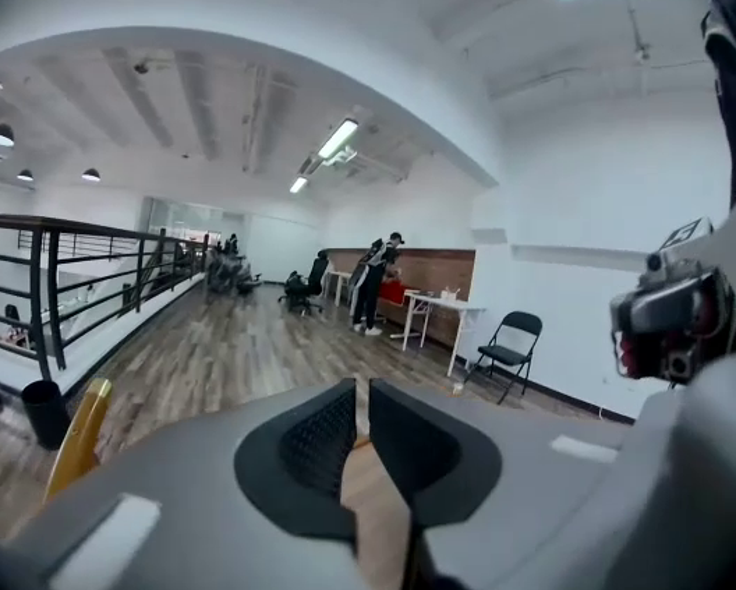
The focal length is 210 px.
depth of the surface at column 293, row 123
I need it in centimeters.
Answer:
300.5 cm
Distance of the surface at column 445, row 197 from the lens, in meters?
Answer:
2.901 m
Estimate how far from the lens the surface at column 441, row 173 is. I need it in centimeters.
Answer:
294.8 cm
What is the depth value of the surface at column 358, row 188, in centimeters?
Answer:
498.1 cm
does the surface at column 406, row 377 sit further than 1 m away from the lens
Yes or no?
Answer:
yes
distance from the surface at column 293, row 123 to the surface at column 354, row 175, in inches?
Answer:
70.8 in
